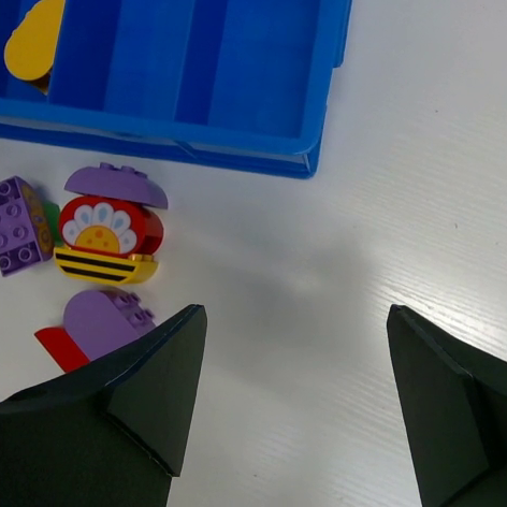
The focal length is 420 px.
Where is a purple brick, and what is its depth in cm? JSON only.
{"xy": [14, 222], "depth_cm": 28.6}
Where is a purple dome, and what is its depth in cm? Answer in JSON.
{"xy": [102, 317], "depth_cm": 28.6}
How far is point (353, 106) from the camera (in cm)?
30.8
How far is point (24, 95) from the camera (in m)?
0.321
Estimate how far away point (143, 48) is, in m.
0.316
